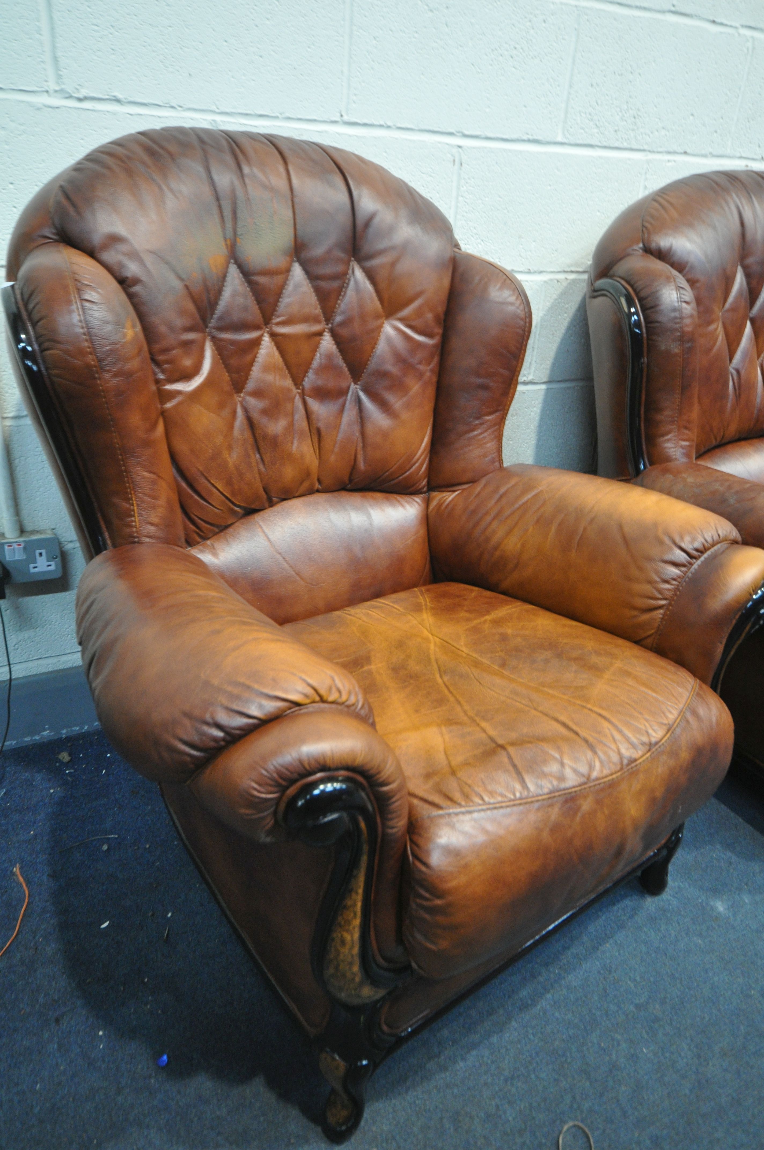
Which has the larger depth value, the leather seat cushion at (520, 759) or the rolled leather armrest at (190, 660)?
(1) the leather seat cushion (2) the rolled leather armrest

(1) the leather seat cushion

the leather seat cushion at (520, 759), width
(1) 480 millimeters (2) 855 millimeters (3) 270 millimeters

(1) 480 millimeters

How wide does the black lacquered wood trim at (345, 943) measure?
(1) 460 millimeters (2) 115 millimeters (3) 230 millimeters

(2) 115 millimeters

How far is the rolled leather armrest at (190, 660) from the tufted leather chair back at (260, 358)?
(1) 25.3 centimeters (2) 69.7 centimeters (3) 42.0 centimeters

(2) 69.7 centimeters

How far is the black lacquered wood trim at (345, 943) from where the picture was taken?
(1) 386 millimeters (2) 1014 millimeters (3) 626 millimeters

(2) 1014 millimeters

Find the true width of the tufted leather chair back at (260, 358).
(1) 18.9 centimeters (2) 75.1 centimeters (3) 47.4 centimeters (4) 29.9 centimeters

(2) 75.1 centimeters

